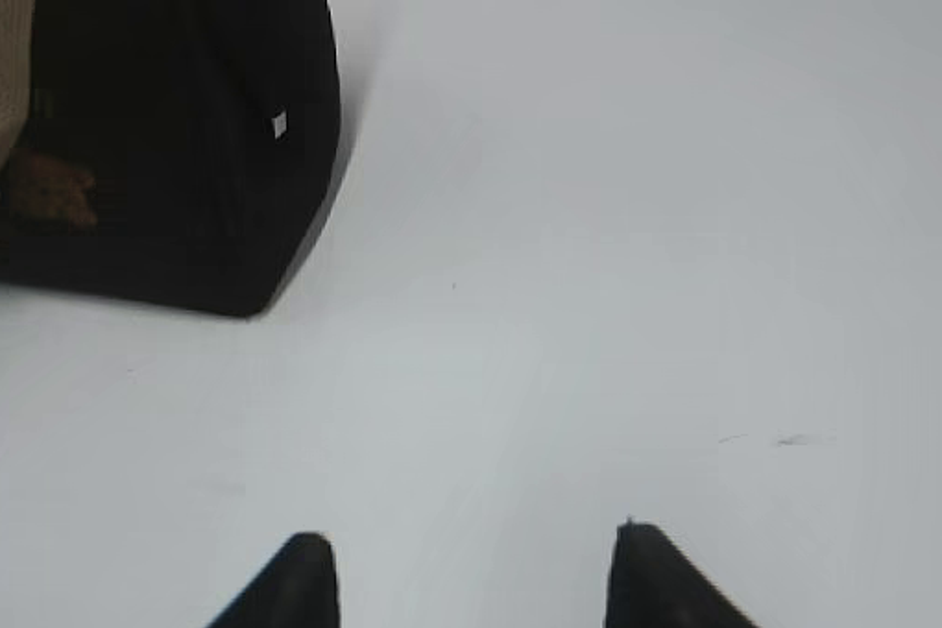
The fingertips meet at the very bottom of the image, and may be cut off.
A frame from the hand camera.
How much more forward travel do the fingers need to be level with the bag at <152, 150>? In mm, please. -> 311 millimetres
Determine the left-right offset of the bag at <152, 150> from the fingertips. In mm, please. -> Left by 135 millimetres
For alignment with the bag at <152, 150>, how much vertical motion in the tool frame does the gripper need? In mm, please. -> Up by 12 millimetres
